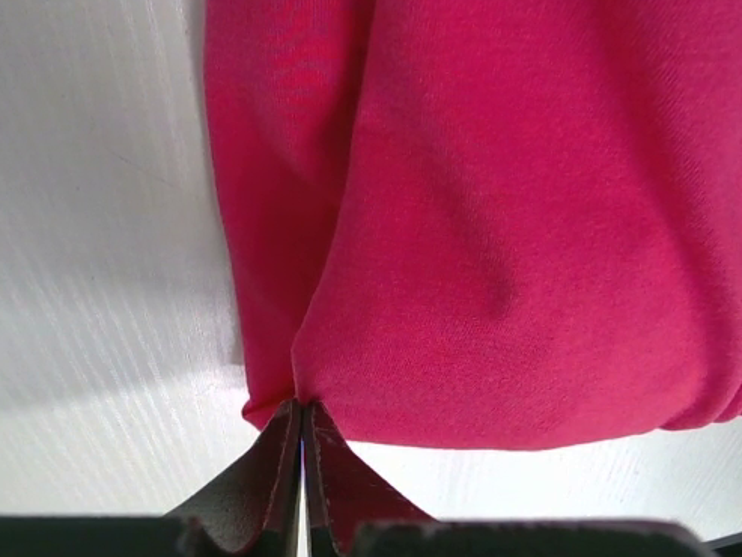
(1) Sighting down the gripper, is the pink cloth at x=503, y=188 within 1 inch of that line? Return a boolean.
Solution: False
